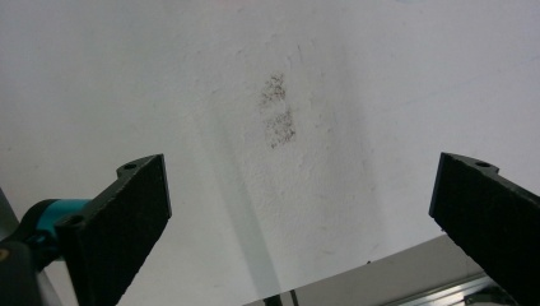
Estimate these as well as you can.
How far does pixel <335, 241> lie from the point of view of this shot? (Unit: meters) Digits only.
0.230
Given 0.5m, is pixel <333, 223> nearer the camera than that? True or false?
True
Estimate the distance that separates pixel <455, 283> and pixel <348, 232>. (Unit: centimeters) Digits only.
11.9
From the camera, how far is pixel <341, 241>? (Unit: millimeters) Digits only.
230
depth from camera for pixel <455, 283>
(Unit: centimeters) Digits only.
25.0
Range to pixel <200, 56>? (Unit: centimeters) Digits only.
19.3
